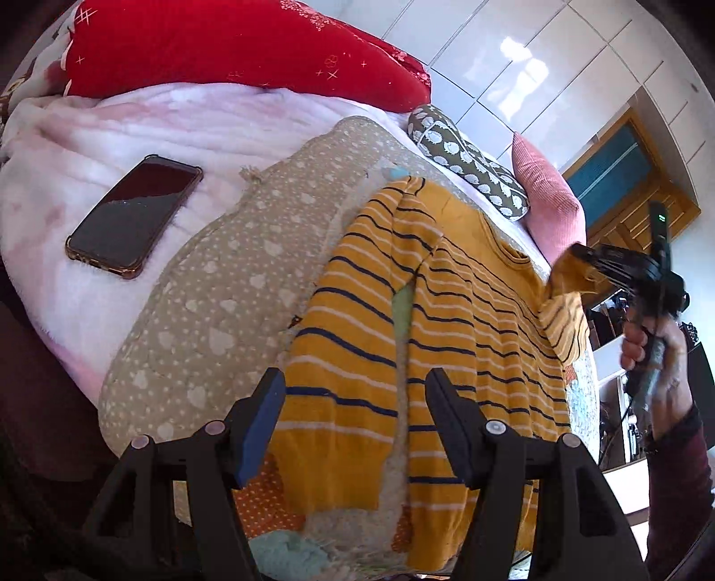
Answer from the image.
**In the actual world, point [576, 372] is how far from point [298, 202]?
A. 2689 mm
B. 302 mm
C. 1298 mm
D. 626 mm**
D

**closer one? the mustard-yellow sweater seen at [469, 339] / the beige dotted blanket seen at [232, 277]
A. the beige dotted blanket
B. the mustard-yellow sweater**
A

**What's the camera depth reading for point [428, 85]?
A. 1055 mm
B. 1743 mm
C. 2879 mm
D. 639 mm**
A

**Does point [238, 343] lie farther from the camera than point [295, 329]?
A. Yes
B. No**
B

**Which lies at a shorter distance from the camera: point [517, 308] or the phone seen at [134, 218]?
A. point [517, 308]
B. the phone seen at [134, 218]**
B

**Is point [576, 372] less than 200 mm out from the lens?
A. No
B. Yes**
A

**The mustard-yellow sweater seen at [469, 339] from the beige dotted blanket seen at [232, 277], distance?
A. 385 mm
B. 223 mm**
B

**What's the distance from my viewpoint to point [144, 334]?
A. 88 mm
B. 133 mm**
B

